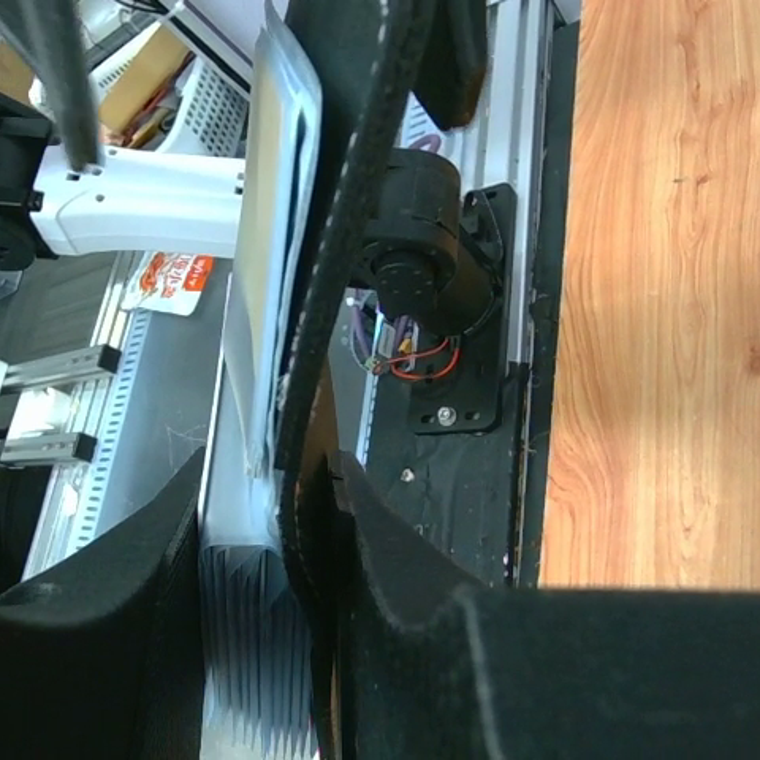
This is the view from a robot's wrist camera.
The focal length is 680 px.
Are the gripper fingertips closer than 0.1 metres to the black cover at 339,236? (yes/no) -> yes
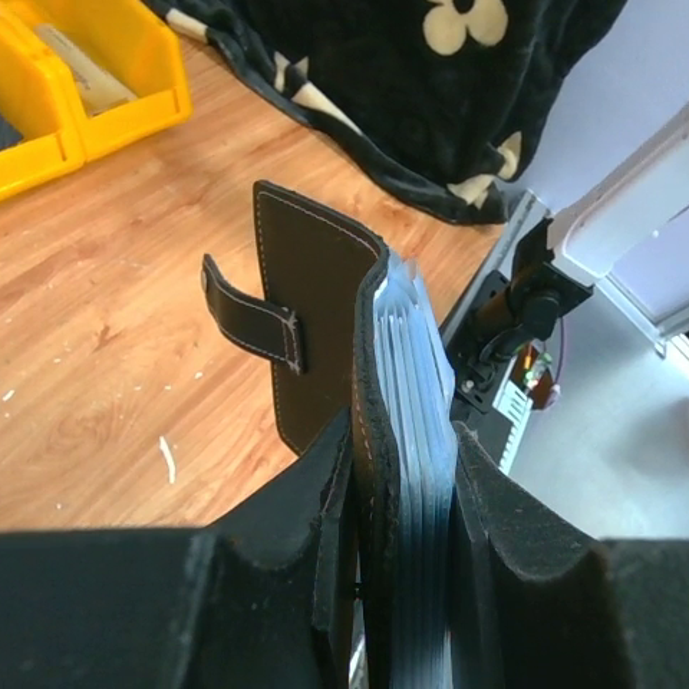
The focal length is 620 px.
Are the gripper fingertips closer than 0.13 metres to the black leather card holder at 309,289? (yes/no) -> yes
